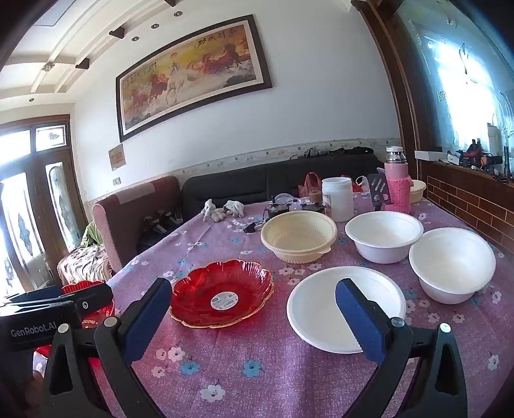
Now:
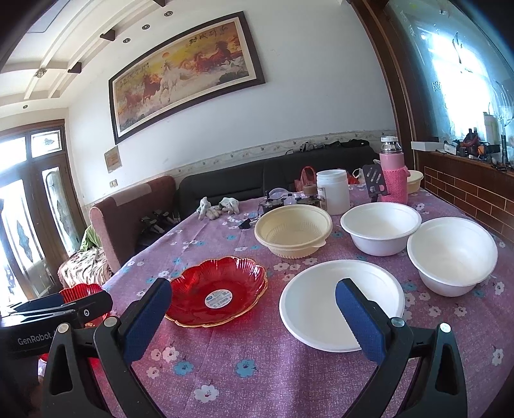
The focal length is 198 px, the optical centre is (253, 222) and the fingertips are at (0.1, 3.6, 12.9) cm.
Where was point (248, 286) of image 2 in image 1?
[254, 289]
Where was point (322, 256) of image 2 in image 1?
[326, 262]
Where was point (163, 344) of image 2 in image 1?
[169, 344]
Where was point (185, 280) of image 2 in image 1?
[191, 281]
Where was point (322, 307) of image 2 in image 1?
[326, 311]
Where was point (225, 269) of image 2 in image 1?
[231, 271]
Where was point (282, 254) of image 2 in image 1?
[287, 259]
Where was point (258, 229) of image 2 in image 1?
[264, 234]
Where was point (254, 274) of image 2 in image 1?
[260, 277]
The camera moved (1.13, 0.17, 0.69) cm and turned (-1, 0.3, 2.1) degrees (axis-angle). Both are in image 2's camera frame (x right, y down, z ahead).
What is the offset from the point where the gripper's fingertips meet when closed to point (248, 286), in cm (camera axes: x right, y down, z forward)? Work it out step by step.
Same point in image 1: (254, 289)
Lens distortion: small
Corrected for the turn = (254, 289) rotated by (1, -0.3, -2.1) degrees = (255, 285)
Parallax in x = 255 - 248 = 7 px, too small to triangulate
Depth ~ 29.1 cm
Right of the camera ~ -0.8 cm
Down from the camera ~ 9.8 cm
Offset = (right, down, depth) - fingertips = (-0.8, 9.8, 29.1) - (0.1, 3.6, 12.9) = (-0.9, 6.2, 16.2) cm
Between the fingers? no
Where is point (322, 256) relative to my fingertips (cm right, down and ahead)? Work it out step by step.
Same point in image 1: (326, 262)
Lens distortion: small
Corrected for the turn = (326, 262) rotated by (1, -0.3, -2.1) degrees = (326, 256)
Parallax in x = 326 - 322 = 4 px, too small to triangulate
Depth ~ 33.1 cm
Right of the camera ~ 12.1 cm
Down from the camera ~ 6.1 cm
Offset = (right, down, depth) - fingertips = (12.1, 6.1, 33.1) - (0.1, 3.6, 12.9) = (12.0, 2.5, 20.2) cm
Between the fingers? no
